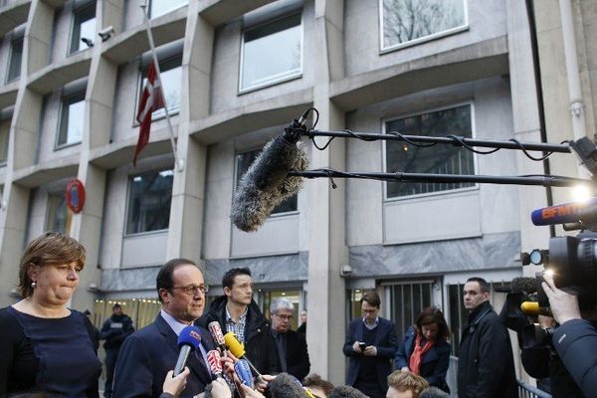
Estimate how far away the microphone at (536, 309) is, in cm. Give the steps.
Edges: (520, 307), (550, 309)
Actual size across the line of sight ≈ 15.0 cm
Size in pixels = sqrt((550 - 520)^2 + (309 - 307)^2) = 30 px
Focal length ≈ 560 px
Distance from the camera = focal length * actual size / size in pixels = 560 * 15.0 / 30 = 280.0 cm
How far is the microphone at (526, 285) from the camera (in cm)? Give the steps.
Edges: (510, 284), (538, 285)
Actual size across the line of sight ≈ 18.8 cm
Size in pixels = sqrt((538 - 510)^2 + (285 - 284)^2) = 28 px
Distance from the camera = focal length * actual size / size in pixels = 560 * 18.8 / 28 = 376.0 cm
